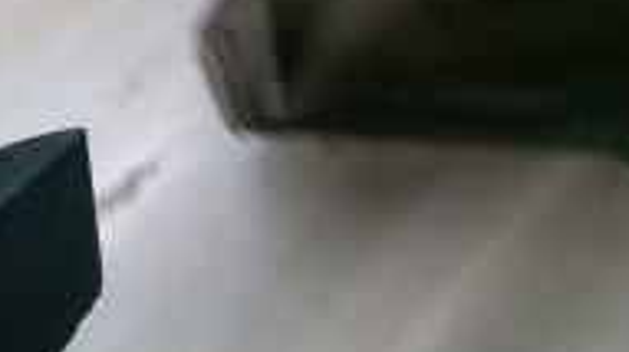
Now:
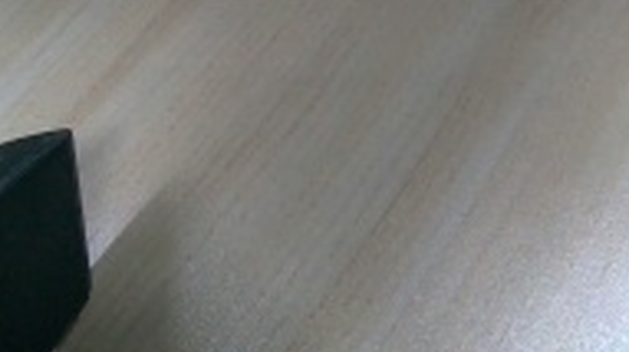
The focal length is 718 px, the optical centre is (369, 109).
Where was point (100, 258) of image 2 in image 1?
out of view
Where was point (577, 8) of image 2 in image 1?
out of view
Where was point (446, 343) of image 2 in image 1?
out of view
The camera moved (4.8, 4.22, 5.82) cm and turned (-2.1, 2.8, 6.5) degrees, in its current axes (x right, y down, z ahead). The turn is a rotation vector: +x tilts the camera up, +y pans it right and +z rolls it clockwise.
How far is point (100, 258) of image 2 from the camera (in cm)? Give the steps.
In image 1: out of view, so can't triangulate
Depth ~ 10.0 cm
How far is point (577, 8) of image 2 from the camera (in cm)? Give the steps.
In image 1: out of view, so can't triangulate
Depth ~ 12.0 cm
